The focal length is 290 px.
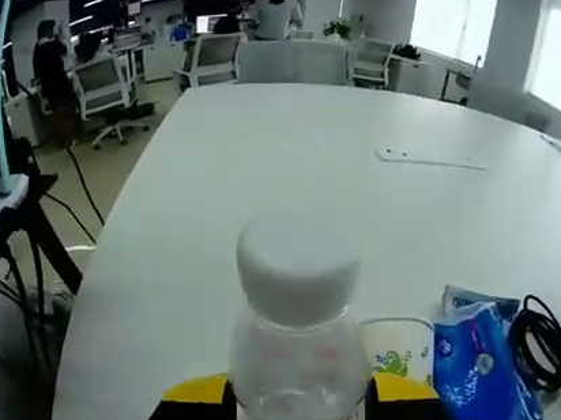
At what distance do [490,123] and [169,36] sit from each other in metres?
5.43

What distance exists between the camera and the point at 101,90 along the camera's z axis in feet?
6.74

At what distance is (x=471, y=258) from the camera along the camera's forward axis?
0.999ft

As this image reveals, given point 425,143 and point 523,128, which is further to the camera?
point 523,128

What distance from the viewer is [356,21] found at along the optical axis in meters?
4.39

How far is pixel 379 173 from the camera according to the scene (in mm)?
459

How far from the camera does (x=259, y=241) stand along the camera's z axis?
6.5 cm

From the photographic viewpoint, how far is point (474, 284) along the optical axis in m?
0.27

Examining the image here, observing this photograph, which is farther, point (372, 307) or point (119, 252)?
point (119, 252)

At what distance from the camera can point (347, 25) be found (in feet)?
9.92

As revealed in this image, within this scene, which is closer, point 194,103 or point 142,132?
point 194,103

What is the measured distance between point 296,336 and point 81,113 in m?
2.93

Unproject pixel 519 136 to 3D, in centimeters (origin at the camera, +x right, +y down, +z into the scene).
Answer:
(100.1, -36.5, 88.7)

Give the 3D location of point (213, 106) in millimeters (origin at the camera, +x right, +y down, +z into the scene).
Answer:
(-184, -284, 734)

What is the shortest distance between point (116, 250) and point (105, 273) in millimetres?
37

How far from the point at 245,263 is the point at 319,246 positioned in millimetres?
17

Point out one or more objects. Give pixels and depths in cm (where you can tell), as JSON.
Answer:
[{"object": "blue tissue pack", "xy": [477, 367], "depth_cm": 16.9}, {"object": "clear water bottle", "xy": [296, 367]}, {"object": "thin white strip", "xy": [429, 158], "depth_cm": 53.0}, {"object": "coiled black cable", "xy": [542, 345]}, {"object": "big white table", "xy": [266, 158], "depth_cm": 48.2}, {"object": "white paper cup", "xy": [399, 345], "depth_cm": 15.7}]

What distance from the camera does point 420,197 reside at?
408 millimetres
